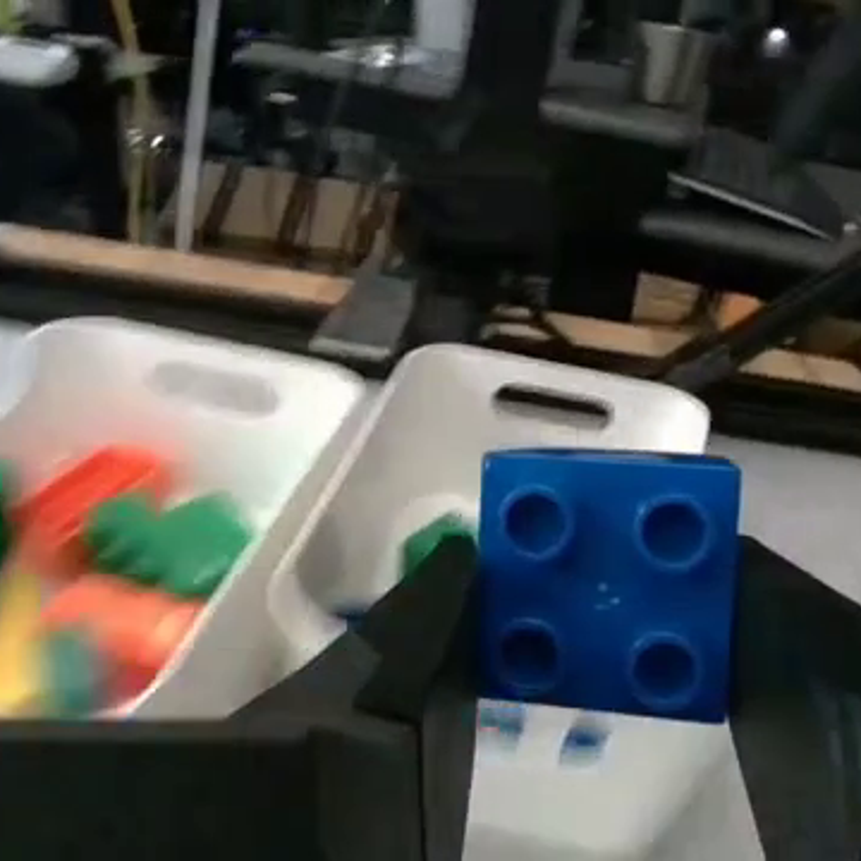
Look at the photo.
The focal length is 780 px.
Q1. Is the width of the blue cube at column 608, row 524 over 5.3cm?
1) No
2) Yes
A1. 1

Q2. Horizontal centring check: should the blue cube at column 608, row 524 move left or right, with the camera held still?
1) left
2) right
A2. 1

